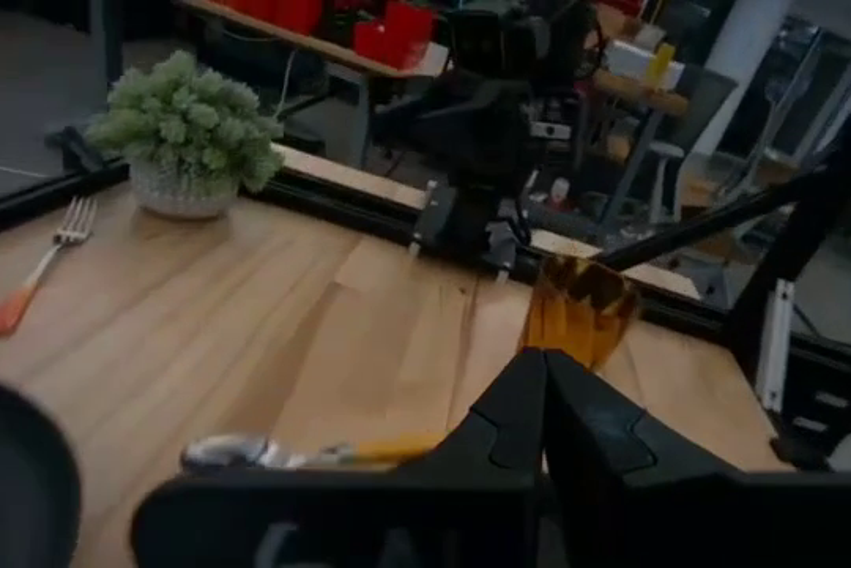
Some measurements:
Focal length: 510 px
Is the orange handle at 10,313 right of the gripper or left of it?
Left.
Looking down the gripper's axis, how far ahead of the tips is the orange handle at 10,313? (in inches) Roughly is fine.
9 in.
